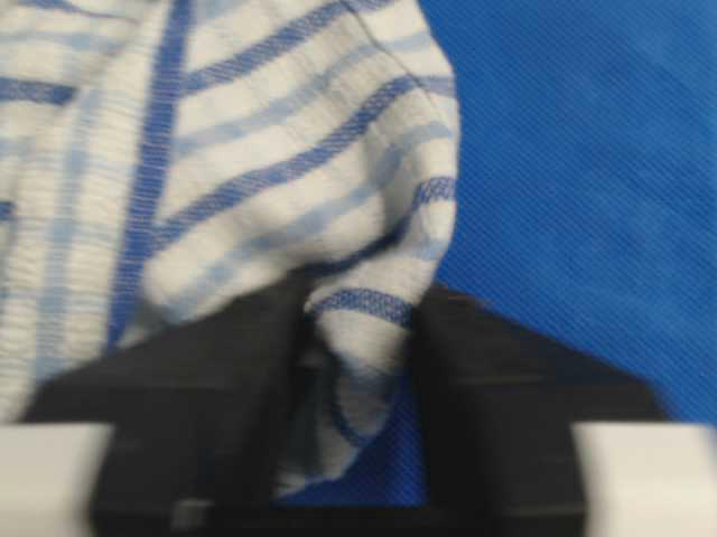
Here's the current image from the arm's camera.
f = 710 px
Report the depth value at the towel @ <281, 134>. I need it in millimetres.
140 mm

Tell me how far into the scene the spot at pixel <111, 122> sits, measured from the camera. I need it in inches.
5.3 in

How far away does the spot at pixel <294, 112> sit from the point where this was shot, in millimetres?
141 mm

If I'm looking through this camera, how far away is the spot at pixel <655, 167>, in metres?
0.161 m

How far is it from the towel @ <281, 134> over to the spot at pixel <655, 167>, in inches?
3.4 in

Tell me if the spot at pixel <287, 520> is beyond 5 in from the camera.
no

